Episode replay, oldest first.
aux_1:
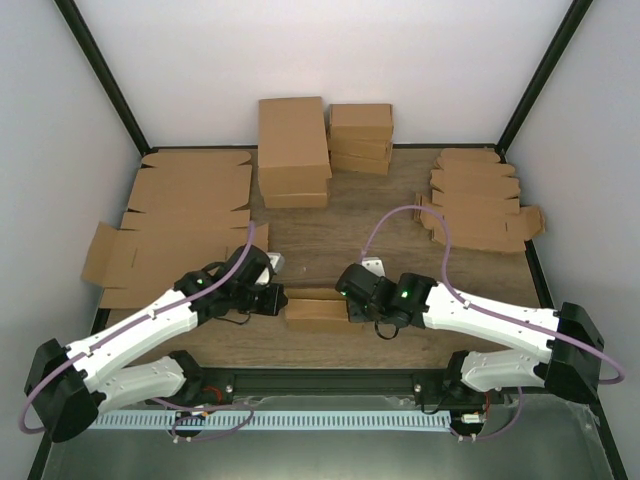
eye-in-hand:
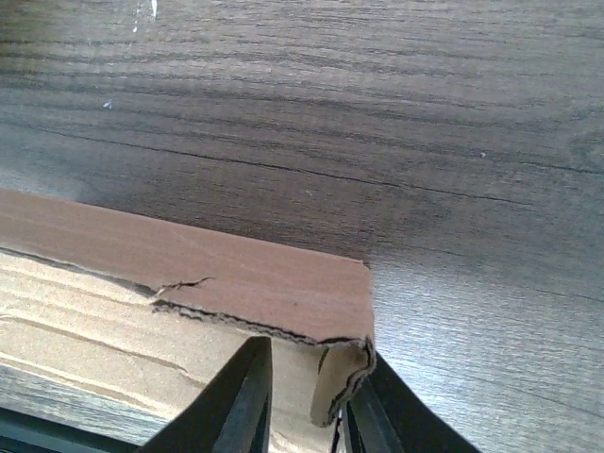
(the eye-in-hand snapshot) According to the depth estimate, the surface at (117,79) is 219mm from the camera.
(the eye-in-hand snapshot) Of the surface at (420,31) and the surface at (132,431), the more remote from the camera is the surface at (132,431).
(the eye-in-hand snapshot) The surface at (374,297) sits 196mm from the camera.
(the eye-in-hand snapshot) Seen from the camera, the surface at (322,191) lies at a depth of 200mm.
